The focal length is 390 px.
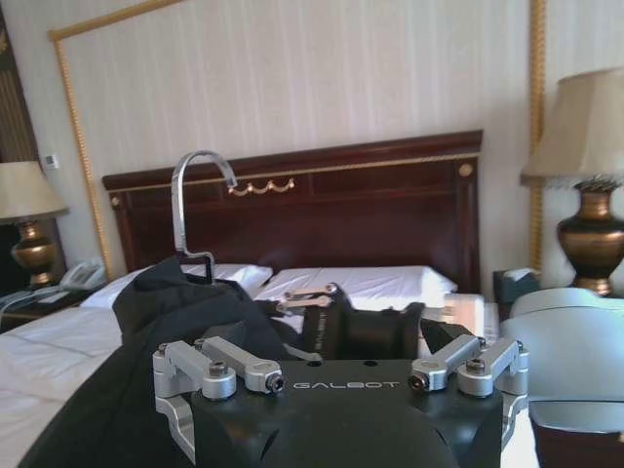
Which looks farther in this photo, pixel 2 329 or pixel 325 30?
pixel 2 329

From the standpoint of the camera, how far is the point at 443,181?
5.048 ft

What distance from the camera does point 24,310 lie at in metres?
1.920

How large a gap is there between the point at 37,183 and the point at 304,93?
5.280ft

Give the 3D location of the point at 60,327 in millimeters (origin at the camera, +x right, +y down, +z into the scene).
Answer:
(-942, 328, 1414)

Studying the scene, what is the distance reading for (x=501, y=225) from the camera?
5.099ft

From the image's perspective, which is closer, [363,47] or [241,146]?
[363,47]

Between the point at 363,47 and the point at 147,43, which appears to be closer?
the point at 363,47

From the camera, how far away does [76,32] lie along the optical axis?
6.757 ft

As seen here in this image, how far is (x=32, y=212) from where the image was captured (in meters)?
2.091

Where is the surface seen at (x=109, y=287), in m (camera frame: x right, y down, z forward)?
(-0.993, 0.234, 1.851)

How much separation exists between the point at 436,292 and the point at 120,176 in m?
1.743

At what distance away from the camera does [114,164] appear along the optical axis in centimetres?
218.7

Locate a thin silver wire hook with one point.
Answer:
(178, 205)

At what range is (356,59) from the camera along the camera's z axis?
1.607 metres

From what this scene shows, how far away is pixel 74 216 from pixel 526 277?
250.6cm

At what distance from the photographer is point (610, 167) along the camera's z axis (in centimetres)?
108.0

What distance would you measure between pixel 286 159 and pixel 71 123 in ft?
4.649
